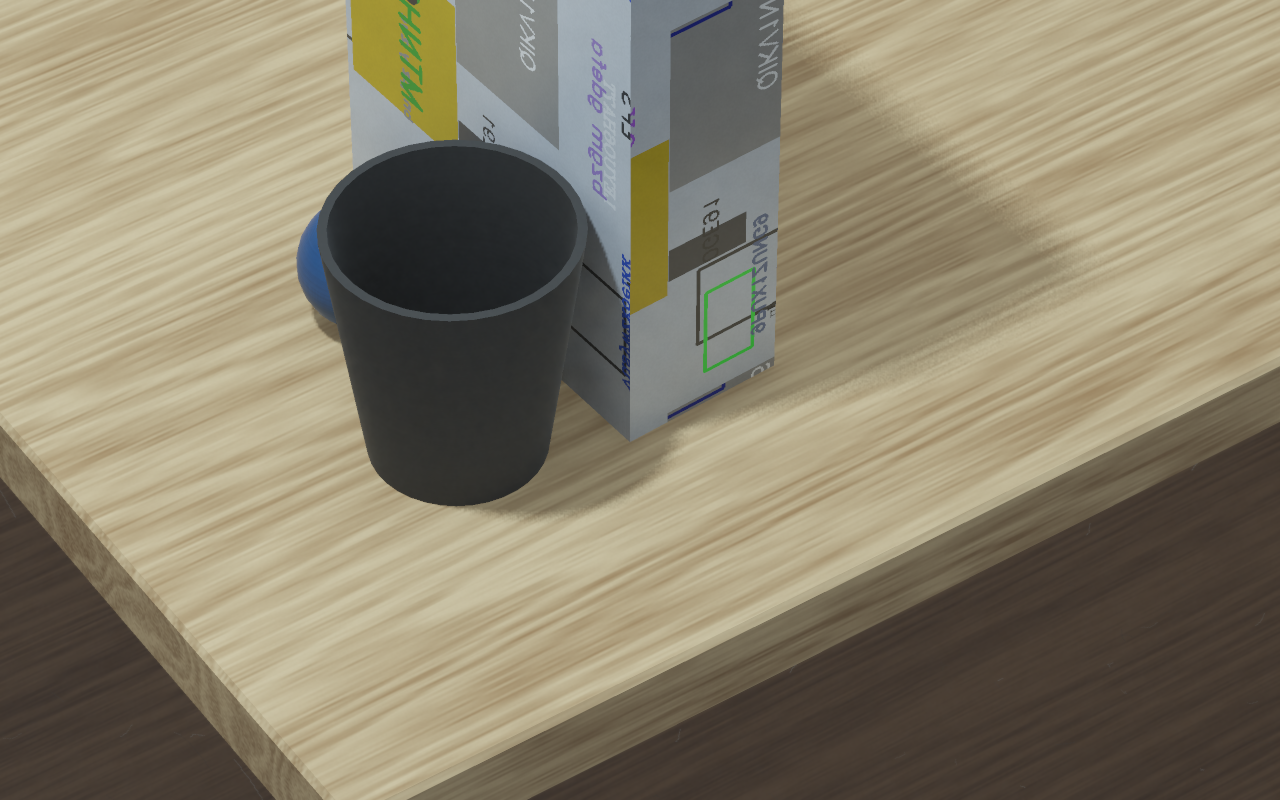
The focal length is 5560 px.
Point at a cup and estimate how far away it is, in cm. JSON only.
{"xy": [454, 255], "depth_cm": 171.5}
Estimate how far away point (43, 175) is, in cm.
181.6
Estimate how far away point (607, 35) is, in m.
1.623
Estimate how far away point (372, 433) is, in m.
1.698
